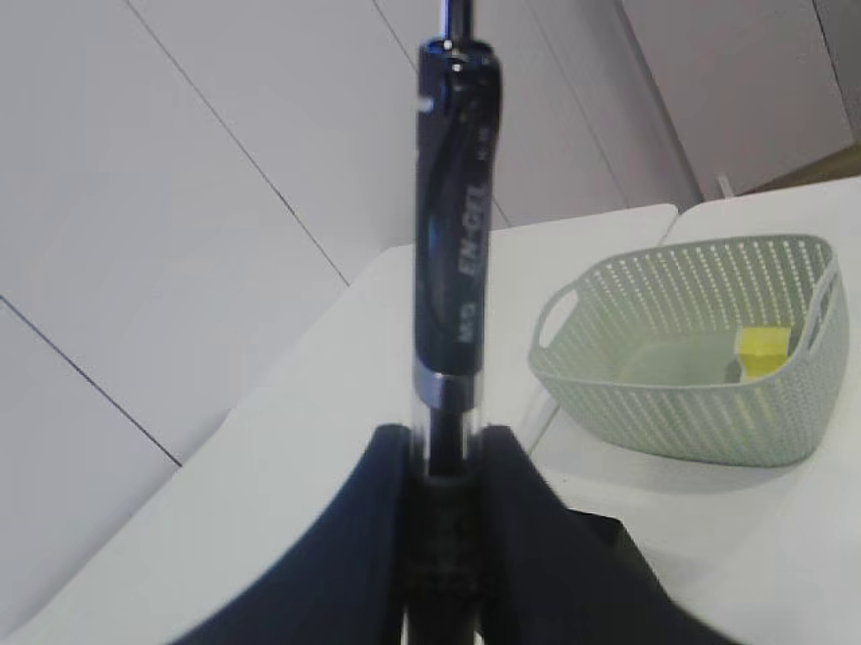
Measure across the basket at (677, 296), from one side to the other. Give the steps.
Actual size ≈ 17.1 cm
Edge pixels: (688, 243), (688, 458)
Size in the image = 458 - 243 = 215 px
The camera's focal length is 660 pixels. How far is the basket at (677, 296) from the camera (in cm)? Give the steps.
Depth = focal length * actual size / size in the image = 660 * 17.1 / 215 = 52.5 cm
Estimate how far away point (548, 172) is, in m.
1.486
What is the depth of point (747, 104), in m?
1.709
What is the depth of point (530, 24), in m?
1.446
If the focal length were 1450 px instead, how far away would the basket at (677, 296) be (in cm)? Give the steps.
Depth = focal length * actual size / size in the image = 1450 * 17.1 / 215 = 115.3 cm
